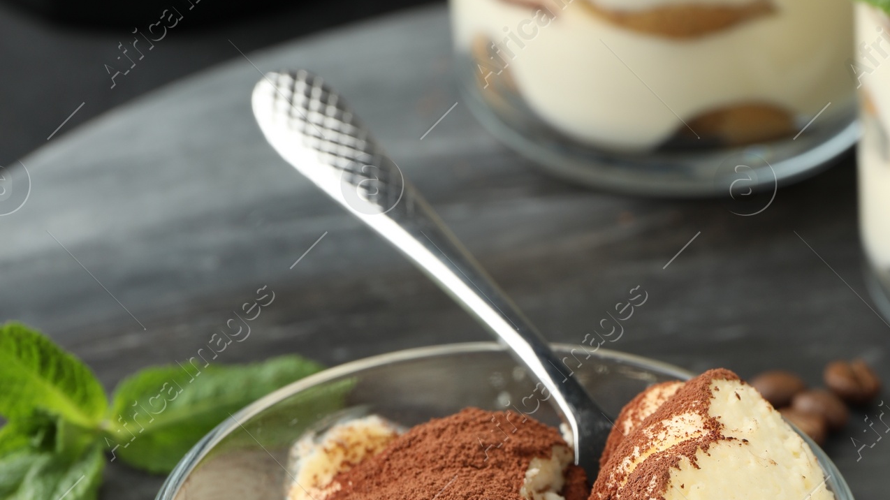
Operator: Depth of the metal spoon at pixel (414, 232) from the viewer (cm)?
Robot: approx. 42.3cm
